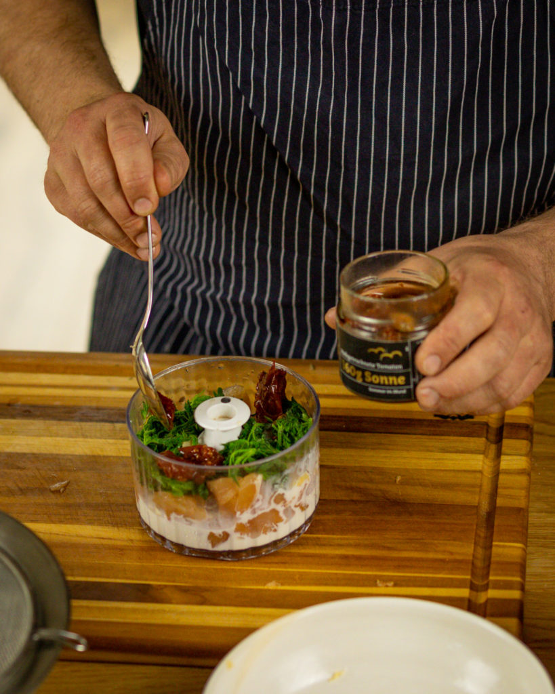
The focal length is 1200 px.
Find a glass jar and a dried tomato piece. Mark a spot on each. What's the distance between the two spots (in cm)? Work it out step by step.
Glass jar: at (387, 320), depth: about 67.7 cm
Dried tomato piece: at (192, 458), depth: about 70.4 cm
Difference across the image: about 13.8 cm
Depth difference = 70.4 - 67.7 = 2.7 cm
Distance = sqrt(difference across the image^2 + depth difference^2) = sqrt(13.8^2 + 2.7^2) = 14.1 cm
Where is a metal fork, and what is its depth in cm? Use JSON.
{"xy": [139, 348], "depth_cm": 77.3}
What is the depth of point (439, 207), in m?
0.919
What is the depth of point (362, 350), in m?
0.687
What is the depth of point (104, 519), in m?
0.756
